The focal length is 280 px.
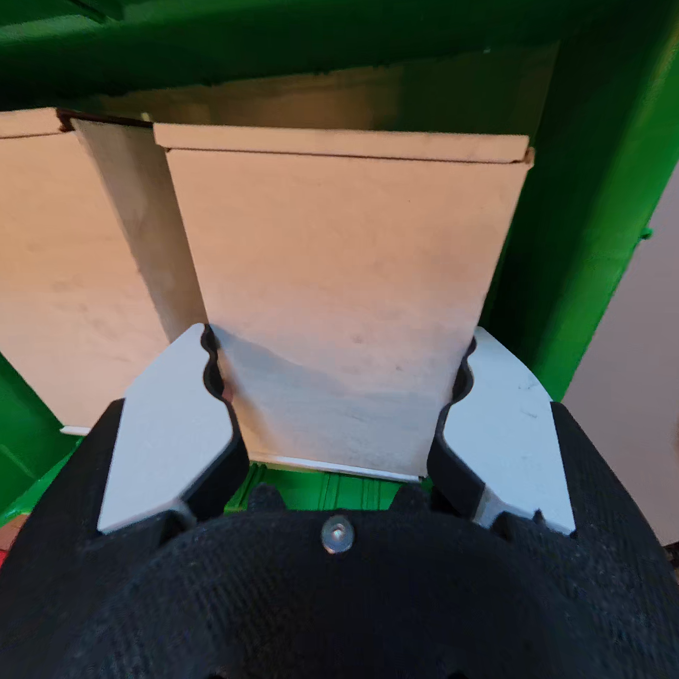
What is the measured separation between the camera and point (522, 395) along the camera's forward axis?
0.277 feet

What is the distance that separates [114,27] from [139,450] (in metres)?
0.114

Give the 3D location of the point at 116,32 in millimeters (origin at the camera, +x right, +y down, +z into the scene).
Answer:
(-63, -87, 80)

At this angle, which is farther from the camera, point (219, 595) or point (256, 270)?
point (256, 270)

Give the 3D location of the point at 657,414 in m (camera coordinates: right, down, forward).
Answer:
(0.194, 0.046, 0.174)

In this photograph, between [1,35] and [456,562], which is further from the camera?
[1,35]

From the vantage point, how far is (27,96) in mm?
124

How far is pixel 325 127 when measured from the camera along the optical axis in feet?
0.396

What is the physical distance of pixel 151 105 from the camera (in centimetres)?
12.6

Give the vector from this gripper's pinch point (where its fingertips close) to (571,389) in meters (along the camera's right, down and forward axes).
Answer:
(0.143, 0.040, 0.030)

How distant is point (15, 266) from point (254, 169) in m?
0.114

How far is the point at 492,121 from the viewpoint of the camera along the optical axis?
0.111m

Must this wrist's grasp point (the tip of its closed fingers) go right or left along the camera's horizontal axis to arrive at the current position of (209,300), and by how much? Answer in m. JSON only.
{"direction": "left", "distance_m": 0.051}

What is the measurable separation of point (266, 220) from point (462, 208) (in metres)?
0.060

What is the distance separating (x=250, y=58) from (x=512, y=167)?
0.096 m

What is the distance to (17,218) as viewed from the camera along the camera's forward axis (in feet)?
0.343

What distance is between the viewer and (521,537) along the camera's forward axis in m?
0.053

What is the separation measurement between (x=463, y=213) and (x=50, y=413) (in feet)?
0.855

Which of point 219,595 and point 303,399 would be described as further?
point 303,399

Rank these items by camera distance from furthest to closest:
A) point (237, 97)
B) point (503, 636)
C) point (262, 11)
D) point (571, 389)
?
1. point (571, 389)
2. point (237, 97)
3. point (262, 11)
4. point (503, 636)

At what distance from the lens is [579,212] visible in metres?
0.091

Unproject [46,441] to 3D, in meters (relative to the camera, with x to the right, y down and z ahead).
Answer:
(-0.188, 0.066, 0.183)

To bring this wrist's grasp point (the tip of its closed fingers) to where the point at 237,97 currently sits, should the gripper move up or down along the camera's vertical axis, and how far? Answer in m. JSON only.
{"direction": "up", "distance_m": 0.092}

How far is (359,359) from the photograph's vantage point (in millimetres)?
118

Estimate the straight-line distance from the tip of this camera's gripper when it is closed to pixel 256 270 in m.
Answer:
0.054

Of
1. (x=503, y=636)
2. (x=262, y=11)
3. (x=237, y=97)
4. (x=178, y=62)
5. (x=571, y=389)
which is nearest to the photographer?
(x=503, y=636)

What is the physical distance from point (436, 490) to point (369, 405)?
0.216ft
